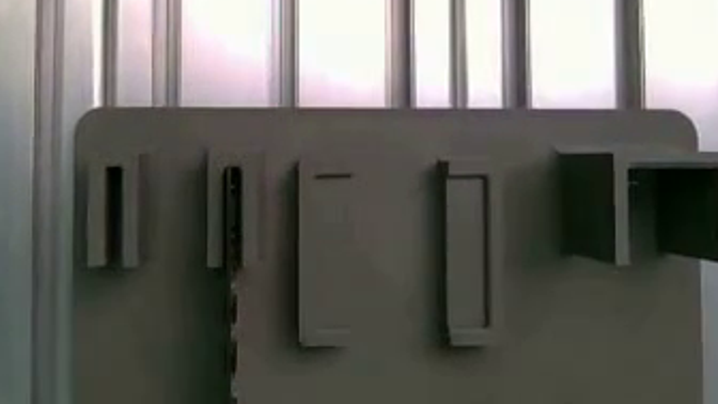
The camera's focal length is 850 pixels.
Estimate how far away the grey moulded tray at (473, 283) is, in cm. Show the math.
Actual size ~ 20.6 cm
Opposite edges: (75, 349), (701, 353)
Size in the image = sqrt((701 - 75)**2 + (353 - 349)**2) = 626 px
Distance from the camera = focal length * actual size / size in the image = 850 * 20.6 / 626 = 28.0 cm
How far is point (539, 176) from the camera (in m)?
0.280
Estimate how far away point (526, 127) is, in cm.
28.1
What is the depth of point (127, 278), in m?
0.275
